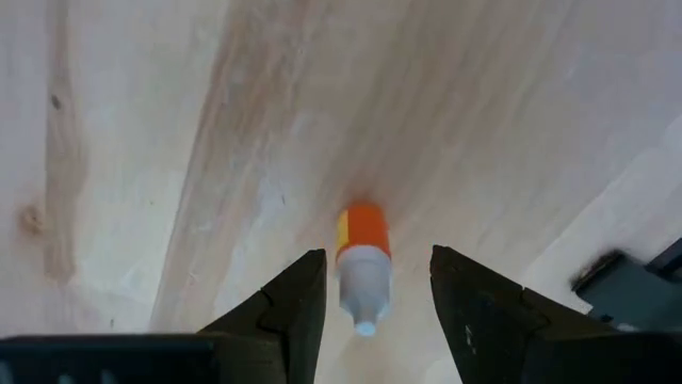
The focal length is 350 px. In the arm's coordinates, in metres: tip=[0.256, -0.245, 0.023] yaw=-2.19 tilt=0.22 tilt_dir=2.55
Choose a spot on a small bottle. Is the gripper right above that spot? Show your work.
Small bottle: at (362, 261)
Going straight down, the gripper lands at: (375, 255)
Offset right in the image ≈ -0.004 m
Offset up in the image ≈ 0.000 m
Image right, in the arm's axes = (cos(yaw), sin(yaw)) = (cos(-2.19), sin(-2.19)) = (-0.580, -0.814)
Image up, in the arm's axes = (-sin(yaw), cos(yaw)) = (0.814, -0.580)
Move = offset right * image right + offset up * image up = -0.004 * (-0.580, -0.814) + 0.000 * (0.814, -0.580) = (0.002, 0.003) m
New position = tip + move = (0.256, -0.245) + (0.002, 0.003) = (0.258, -0.242) m
Distance to move = sqrt(0.002^2 + 0.003^2) = 0.004 m
Lined up (within 0.02 m)? 0.004 < 0.02, so yes
